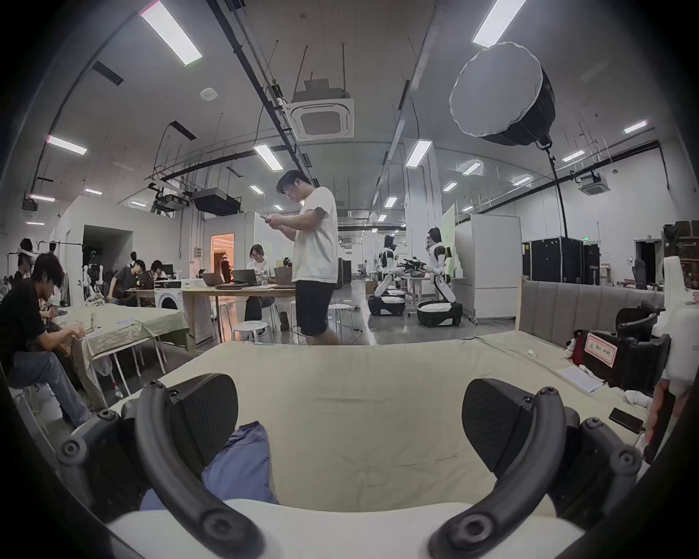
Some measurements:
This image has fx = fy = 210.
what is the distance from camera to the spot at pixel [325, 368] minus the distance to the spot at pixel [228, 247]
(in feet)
-19.0 feet
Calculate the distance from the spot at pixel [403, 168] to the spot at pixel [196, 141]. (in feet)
22.0 feet
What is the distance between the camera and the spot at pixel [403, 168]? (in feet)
20.1 feet
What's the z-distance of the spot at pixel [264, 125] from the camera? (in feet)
12.8 feet
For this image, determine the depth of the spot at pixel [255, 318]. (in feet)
8.1 feet
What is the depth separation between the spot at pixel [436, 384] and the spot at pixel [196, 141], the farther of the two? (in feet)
11.4 feet
